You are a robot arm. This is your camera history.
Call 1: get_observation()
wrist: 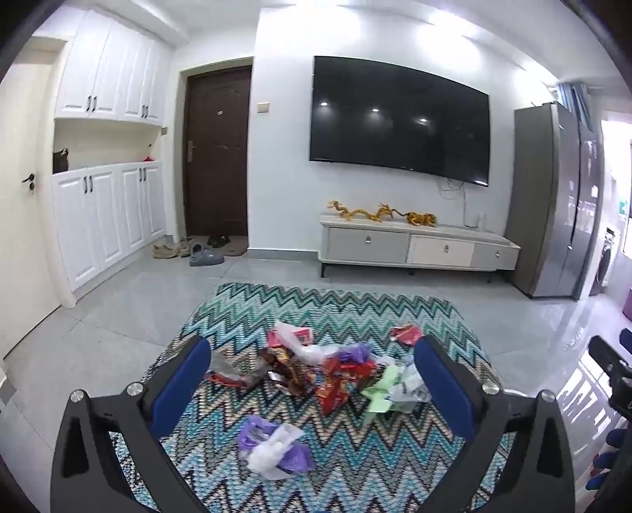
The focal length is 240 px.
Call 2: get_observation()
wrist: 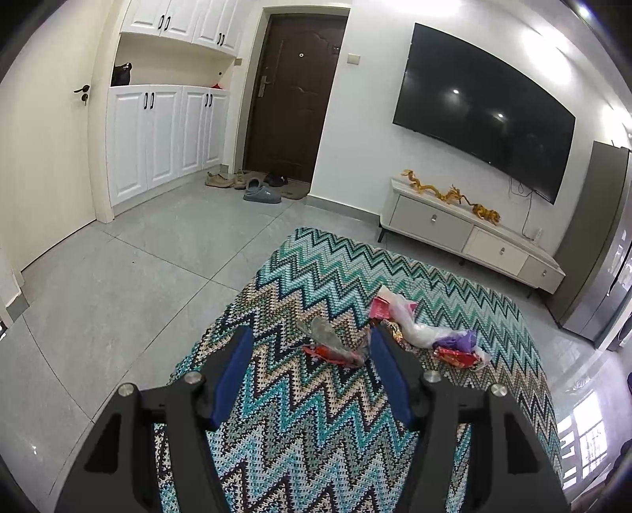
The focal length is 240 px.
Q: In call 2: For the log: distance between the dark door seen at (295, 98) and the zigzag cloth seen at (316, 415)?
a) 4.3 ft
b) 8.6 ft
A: b)
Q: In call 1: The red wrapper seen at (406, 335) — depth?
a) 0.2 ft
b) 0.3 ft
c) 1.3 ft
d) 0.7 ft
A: c)
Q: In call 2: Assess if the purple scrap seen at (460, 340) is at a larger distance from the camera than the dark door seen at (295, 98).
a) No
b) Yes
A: a)
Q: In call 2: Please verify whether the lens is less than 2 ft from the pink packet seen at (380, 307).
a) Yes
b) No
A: a)
